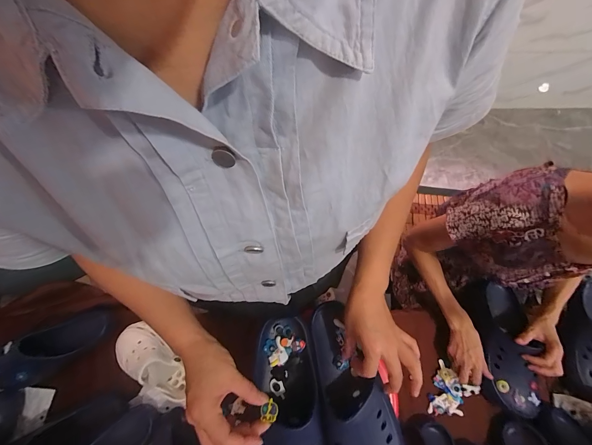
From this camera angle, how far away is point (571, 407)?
647 mm

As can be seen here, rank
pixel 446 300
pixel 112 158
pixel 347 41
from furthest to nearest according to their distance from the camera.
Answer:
pixel 446 300, pixel 112 158, pixel 347 41

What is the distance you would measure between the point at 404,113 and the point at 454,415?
2.545 feet

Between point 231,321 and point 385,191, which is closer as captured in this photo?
point 385,191

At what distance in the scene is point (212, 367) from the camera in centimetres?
34.9

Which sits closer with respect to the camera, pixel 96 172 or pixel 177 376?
pixel 96 172

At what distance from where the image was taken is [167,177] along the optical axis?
0.588 feet

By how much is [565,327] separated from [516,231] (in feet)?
1.349

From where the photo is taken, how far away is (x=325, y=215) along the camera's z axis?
21.9 centimetres

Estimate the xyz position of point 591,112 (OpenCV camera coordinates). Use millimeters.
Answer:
(1977, -735, 1826)

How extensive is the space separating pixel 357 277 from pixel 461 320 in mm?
420

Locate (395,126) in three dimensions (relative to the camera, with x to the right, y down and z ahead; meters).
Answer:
(0.067, -0.065, 0.186)

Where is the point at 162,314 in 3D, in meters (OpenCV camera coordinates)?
(-0.174, 0.119, 0.367)

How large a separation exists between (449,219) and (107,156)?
0.572 m

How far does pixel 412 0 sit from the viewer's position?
146mm

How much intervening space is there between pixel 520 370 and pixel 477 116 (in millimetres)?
641

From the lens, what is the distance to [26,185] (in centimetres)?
17.0

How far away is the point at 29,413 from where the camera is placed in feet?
2.286

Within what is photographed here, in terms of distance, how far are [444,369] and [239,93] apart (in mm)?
796

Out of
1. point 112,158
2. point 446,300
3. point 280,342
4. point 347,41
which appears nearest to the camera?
point 347,41

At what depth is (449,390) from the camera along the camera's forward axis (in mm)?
672

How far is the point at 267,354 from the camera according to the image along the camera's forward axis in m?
0.473

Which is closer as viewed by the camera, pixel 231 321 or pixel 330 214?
pixel 330 214
